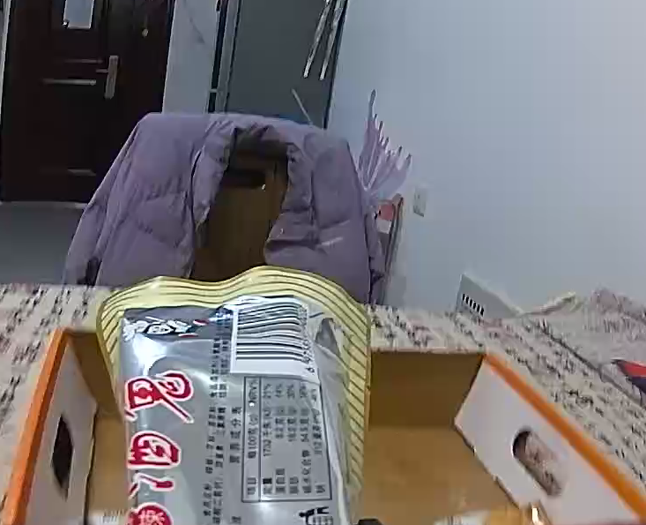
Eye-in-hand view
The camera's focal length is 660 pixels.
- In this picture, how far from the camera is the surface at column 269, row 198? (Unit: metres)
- Somewhere near 1.30 m.
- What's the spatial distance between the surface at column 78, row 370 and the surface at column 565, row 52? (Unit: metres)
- Just about 1.34 m.
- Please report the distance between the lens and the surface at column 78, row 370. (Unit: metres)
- It's roughly 0.43 m from the lens.
